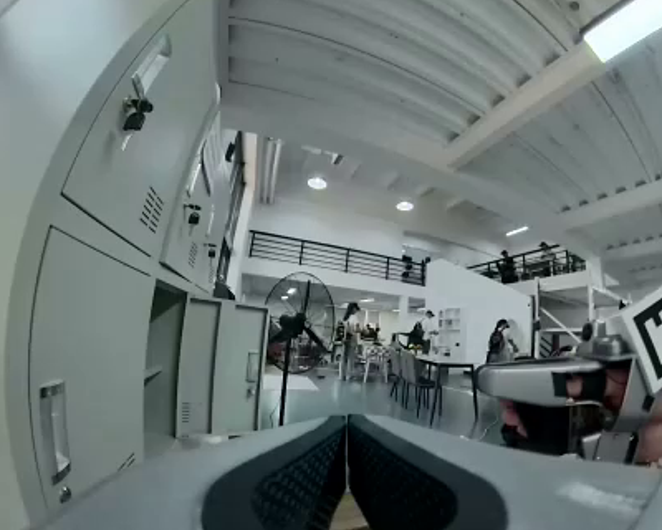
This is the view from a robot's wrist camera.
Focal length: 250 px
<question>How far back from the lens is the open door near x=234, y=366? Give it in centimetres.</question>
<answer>Somewhere near 70.6 cm.</answer>
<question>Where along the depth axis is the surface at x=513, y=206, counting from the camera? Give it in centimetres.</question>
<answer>Somewhere near 215.8 cm.</answer>
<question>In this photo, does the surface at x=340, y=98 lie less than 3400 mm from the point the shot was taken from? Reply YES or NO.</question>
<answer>YES</answer>
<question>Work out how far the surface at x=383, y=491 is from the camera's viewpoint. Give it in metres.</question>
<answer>Estimated at 0.067 m.</answer>
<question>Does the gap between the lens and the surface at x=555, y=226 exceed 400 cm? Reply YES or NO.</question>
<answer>NO</answer>
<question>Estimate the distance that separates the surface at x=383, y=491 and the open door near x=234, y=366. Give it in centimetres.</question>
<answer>roughly 74.9 cm</answer>
